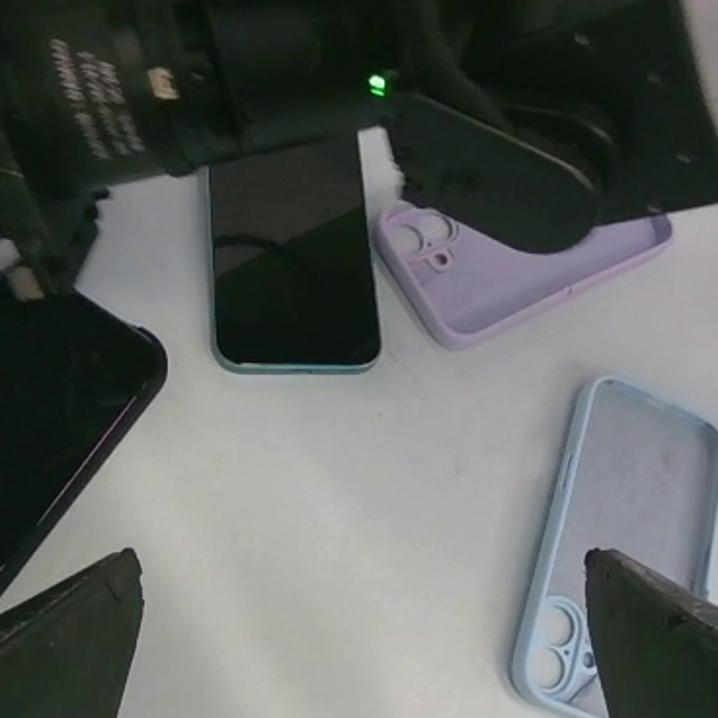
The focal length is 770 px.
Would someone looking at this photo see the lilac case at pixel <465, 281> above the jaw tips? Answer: Yes.
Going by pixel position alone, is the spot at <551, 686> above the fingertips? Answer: No.
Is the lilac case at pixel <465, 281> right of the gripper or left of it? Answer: For the lilac case at pixel <465, 281>, it's right.
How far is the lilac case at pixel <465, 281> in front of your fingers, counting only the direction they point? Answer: Close to 0.201 meters.
